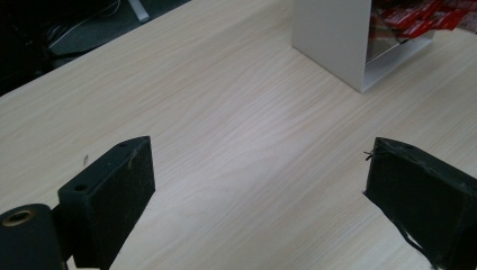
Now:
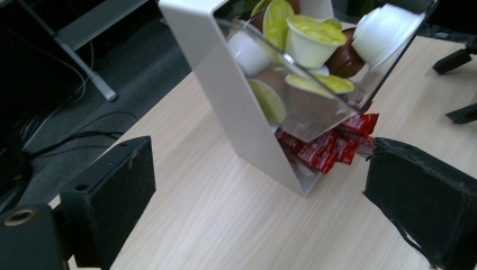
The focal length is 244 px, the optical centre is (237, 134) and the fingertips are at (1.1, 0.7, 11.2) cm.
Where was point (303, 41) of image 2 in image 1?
out of view
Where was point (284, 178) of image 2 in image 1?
[342, 71]
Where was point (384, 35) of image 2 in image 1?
out of view
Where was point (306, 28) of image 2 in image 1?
out of view
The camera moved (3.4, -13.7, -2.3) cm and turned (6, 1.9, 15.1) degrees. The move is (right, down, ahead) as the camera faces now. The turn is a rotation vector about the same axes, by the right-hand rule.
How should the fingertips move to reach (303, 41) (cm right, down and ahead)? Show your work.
Same point in image 1: out of view, so can't triangulate
Depth by eye ≈ 19.6 cm
Right of the camera ≈ 5.4 cm
Down from the camera ≈ -7.6 cm
Offset = (right, down, depth) - fingertips = (5.4, -7.6, 19.6) - (1.1, 0.7, 11.2) = (4.3, -8.3, 8.4) cm
Between the fingers? no
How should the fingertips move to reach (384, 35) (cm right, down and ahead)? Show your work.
Same point in image 1: out of view, so can't triangulate
Depth by eye ≈ 18.5 cm
Right of the camera = (x - centre x) × depth / focal length = (384 - 237) × 18.5 / 244 = 11.1 cm
Down from the camera = (y - centre y) × depth / focal length = (35 - 134) × 18.5 / 244 = -7.5 cm
Offset = (right, down, depth) - fingertips = (11.1, -7.5, 18.5) - (1.1, 0.7, 11.2) = (10.0, -8.2, 7.3) cm
Between the fingers? no
